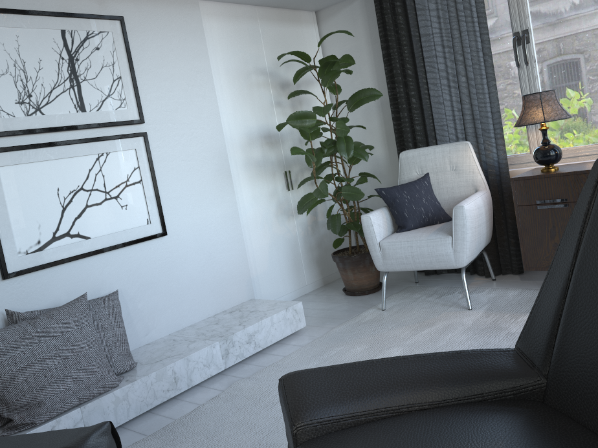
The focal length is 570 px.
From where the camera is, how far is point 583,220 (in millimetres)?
1136

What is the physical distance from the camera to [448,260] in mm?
2889

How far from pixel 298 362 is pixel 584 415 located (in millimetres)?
1622

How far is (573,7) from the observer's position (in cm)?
297

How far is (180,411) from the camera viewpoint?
232 cm

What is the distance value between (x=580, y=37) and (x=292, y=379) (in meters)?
2.64

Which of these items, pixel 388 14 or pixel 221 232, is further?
pixel 388 14

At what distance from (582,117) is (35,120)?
107 inches

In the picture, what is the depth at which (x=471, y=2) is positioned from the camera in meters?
3.19

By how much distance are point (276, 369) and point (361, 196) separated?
1.18 m

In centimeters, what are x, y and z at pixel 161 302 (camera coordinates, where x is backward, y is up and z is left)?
(-285, -39, 68)

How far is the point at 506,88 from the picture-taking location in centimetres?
330

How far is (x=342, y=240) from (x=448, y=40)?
4.45ft

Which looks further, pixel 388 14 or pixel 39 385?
pixel 388 14

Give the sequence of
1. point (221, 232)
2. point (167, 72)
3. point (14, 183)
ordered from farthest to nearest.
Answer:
point (221, 232) → point (167, 72) → point (14, 183)

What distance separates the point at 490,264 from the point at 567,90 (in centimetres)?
105

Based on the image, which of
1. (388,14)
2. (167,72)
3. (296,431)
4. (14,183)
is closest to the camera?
(296,431)

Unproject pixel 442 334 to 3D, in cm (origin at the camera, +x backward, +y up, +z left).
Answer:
(-259, -50, -65)

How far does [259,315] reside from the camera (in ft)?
9.61

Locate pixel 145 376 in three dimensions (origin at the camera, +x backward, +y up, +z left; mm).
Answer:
(-2332, -611, 616)

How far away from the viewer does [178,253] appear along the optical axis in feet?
9.66

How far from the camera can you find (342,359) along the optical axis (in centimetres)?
253

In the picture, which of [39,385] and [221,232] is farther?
[221,232]
